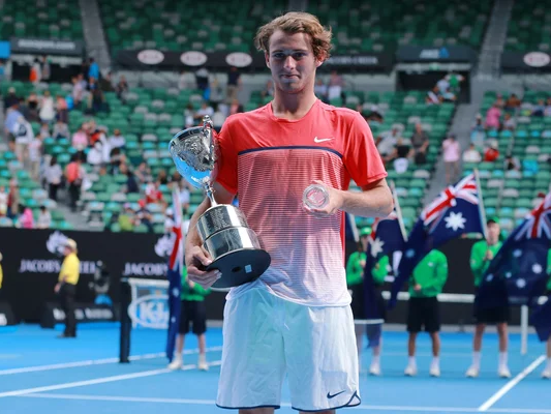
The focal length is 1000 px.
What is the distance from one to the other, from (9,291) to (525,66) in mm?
18238

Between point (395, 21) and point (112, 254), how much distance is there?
58.8ft

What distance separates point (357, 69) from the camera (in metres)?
33.7

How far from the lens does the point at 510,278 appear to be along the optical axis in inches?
555

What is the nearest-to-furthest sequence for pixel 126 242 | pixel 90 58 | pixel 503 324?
pixel 503 324 < pixel 126 242 < pixel 90 58

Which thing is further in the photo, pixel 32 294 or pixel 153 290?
pixel 32 294

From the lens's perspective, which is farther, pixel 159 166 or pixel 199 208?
pixel 159 166

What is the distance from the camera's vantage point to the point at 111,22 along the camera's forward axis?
120 feet

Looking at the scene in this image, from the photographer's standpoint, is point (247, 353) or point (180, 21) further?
point (180, 21)

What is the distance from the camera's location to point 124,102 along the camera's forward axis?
31.3m

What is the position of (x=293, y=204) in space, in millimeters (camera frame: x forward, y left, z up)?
(3918, -69, 10)

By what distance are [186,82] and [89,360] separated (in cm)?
1952

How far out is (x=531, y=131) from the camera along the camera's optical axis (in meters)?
28.0

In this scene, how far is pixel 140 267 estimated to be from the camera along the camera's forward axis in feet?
73.5

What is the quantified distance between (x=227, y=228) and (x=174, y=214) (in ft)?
35.0

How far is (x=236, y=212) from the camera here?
3.82 m

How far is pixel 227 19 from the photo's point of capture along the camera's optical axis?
122 feet

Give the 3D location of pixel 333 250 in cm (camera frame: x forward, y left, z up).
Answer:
(399, -23, -17)

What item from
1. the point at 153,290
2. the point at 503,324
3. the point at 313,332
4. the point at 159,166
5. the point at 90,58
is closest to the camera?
the point at 313,332

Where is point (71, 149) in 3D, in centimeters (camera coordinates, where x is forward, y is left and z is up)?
(2702, 549, 155)

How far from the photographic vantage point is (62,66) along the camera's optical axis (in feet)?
109

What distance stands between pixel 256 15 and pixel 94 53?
6330 millimetres

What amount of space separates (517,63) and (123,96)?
12.6 meters
